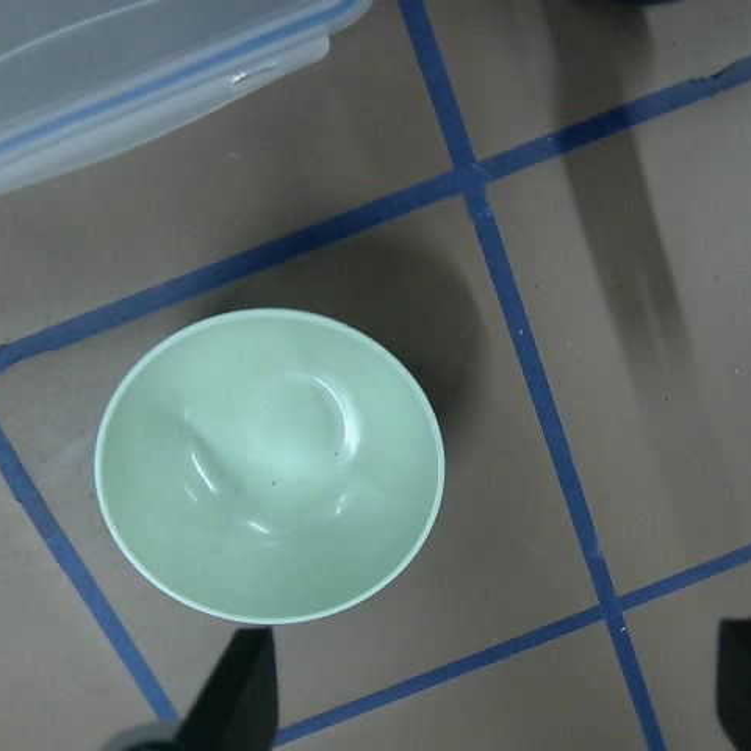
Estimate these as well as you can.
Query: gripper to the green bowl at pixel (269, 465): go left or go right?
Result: Left, I think.
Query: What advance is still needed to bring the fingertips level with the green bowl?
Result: Close to 178 millimetres.
